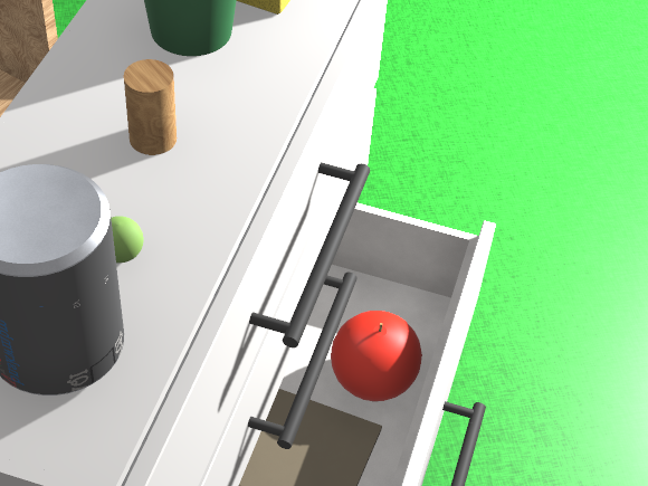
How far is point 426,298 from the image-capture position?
1.193 metres

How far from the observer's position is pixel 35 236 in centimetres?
59.1

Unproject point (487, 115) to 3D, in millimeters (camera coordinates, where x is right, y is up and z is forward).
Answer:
(188, 146, 1388)

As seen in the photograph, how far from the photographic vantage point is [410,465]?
942mm

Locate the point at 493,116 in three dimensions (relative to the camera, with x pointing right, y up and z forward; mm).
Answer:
(194, 145, 1387)

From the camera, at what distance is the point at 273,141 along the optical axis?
31.47 inches

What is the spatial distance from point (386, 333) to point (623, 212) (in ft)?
1.224

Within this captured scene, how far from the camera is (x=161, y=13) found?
823mm

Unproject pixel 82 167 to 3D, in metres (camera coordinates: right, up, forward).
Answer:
(-0.153, 0.048, 0.774)

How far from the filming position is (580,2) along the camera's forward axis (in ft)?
5.039

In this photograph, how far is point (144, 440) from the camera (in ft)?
2.240

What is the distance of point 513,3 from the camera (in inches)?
60.07

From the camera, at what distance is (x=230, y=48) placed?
857 mm
